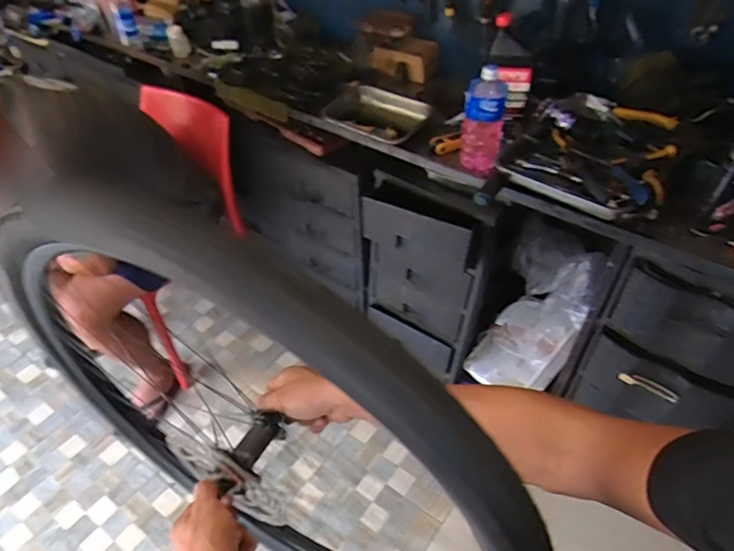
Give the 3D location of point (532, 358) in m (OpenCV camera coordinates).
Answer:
(0.494, 0.251, 1.500)

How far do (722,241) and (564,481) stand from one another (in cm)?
77.8

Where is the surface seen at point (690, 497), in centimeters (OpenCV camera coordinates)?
(19.4, 13.3, 29.5)

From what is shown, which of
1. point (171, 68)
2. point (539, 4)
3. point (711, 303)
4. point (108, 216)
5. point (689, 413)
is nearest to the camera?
point (711, 303)

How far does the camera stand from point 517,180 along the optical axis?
1023 mm

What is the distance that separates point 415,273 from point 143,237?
0.807 metres

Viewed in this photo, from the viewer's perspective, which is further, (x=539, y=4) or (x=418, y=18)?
(x=418, y=18)

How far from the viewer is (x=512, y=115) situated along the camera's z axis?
4.101 feet

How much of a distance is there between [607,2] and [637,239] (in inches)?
22.51

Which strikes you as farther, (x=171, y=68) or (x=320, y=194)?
(x=171, y=68)

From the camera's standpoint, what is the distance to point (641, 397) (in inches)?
44.86

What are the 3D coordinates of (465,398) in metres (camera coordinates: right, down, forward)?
(0.092, 0.114, 0.461)

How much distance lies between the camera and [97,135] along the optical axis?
4.365 ft

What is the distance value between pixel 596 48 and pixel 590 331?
2.204ft

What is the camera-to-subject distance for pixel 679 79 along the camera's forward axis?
3.622 feet

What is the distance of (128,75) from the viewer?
1835mm

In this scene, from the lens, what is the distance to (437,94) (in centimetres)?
157.8

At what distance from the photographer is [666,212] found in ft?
3.303

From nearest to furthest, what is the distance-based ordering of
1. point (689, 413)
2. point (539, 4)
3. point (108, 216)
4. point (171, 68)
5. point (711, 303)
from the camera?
1. point (711, 303)
2. point (689, 413)
3. point (539, 4)
4. point (108, 216)
5. point (171, 68)

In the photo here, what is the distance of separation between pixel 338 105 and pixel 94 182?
2.258 ft

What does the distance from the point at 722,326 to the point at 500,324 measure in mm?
665

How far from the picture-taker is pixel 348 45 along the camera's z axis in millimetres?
1548

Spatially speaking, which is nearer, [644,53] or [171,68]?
[644,53]
